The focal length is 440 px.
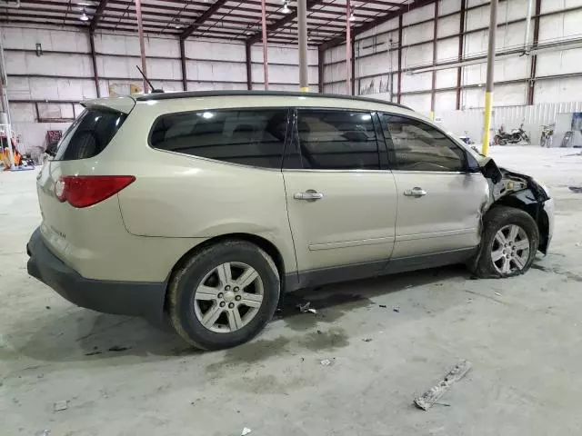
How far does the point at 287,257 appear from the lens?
289 centimetres

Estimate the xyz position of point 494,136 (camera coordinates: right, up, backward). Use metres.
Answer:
(11.30, 4.53, -24.67)

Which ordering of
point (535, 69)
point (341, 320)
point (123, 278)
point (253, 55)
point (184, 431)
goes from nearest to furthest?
point (184, 431) < point (123, 278) < point (341, 320) < point (535, 69) < point (253, 55)

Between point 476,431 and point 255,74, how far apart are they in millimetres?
30646

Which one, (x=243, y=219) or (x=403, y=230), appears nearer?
(x=243, y=219)

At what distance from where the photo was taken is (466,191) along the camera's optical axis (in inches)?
140

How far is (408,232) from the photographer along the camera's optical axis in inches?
131

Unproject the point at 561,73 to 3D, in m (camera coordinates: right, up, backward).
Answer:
(13.10, 7.02, -21.48)

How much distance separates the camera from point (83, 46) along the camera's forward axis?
24.8 metres

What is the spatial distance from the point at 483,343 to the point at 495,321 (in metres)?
0.41

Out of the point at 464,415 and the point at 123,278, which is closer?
the point at 464,415

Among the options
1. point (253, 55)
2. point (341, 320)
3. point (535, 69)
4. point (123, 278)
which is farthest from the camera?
point (253, 55)

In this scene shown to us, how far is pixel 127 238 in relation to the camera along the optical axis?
2.42 meters

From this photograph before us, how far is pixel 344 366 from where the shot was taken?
256cm

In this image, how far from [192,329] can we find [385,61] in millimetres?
30154

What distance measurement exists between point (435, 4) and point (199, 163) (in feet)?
91.4

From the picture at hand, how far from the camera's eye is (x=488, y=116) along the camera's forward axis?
11.4 meters

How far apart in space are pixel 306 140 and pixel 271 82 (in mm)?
29214

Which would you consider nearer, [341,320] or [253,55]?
[341,320]

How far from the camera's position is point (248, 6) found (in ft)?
78.2

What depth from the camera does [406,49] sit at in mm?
28000

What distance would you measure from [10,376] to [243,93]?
7.11ft

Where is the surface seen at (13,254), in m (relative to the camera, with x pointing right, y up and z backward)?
(-3.15, -0.42, -5.04)
